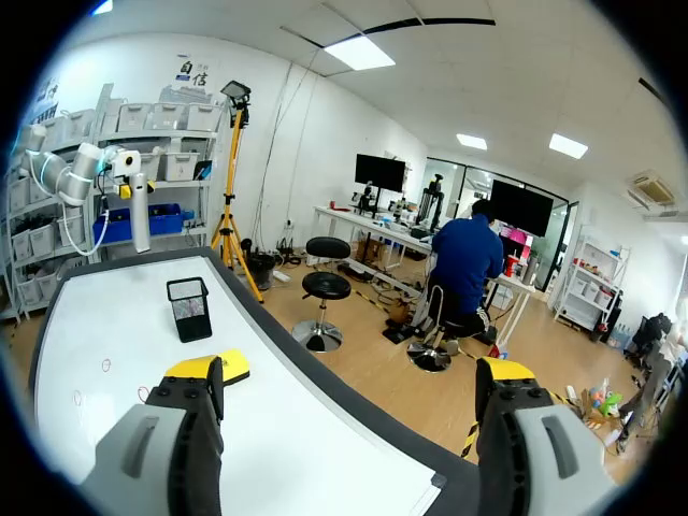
point [443, 95] depth value: 2.3 m.
camera-to-point [286, 301] distance: 2.0 m.
point [285, 288] depth from viewpoint: 2.2 m.
depth reading for point [528, 161]: 3.2 m.
point [400, 331] distance from lens: 1.8 m.
point [289, 385] z-depth: 0.3 m.
depth to point [388, 186]: 2.4 m.
